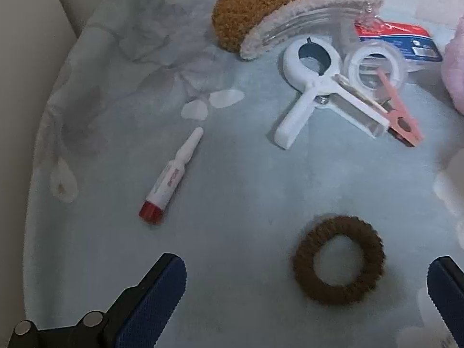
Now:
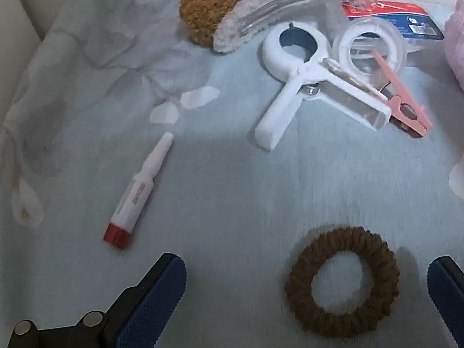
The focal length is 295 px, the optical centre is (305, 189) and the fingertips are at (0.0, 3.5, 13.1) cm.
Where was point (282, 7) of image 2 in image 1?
[302, 24]
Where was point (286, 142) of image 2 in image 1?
[299, 143]
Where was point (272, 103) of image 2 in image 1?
[290, 110]
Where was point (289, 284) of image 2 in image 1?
[296, 258]
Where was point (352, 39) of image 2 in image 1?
[361, 58]
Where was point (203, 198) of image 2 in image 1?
[227, 185]
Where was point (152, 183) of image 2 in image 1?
[184, 169]
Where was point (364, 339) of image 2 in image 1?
[353, 308]
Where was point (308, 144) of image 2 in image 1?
[317, 146]
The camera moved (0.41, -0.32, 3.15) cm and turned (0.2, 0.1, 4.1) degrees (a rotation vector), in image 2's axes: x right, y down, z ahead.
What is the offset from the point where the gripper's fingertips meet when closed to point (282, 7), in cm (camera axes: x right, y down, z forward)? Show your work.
In image 1: (302, 24)
Lens distortion: too large to triangulate
Depth by eye ≈ 17.2 cm
Right of the camera ≈ -1.5 cm
Down from the camera ≈ -12.3 cm
Offset = (right, down, depth) − fingertips = (-1.5, -12.3, 17.2) − (0.0, 3.5, 13.1) = (-1.5, -15.8, 4.1) cm
Would closing now pinch that exact spot? no
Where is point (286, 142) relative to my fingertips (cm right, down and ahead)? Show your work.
In image 1: (299, 143)
Lens distortion: small
Without the rotation = (299, 143) rotated by (-0.2, -0.1, -4.1) degrees = (295, 145)
Shift in x = 295 − 286 = 9 px, too small to triangulate
Depth by eye ≈ 15.9 cm
Right of the camera = (x − centre x) × depth / focal length = (286 − 305) × 15.9 / 295 = -1.0 cm
Down from the camera = (y − centre y) × depth / focal length = (142 − 189) × 15.9 / 295 = -2.5 cm
Offset = (right, down, depth) − fingertips = (-1.0, -2.5, 15.9) − (0.0, 3.5, 13.1) = (-1.0, -6.0, 2.8) cm
Would closing now pinch that exact spot? no
